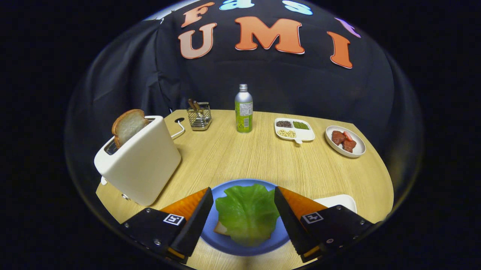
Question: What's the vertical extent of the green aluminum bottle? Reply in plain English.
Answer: It stands 0.192 m high.

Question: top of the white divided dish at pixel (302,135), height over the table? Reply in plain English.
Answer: Its top is 0.020 m up.

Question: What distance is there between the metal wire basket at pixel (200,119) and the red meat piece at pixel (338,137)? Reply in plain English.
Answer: Somewhere around 0.565 m.

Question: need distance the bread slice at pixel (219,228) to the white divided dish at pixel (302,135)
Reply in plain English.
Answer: About 0.424 m apart.

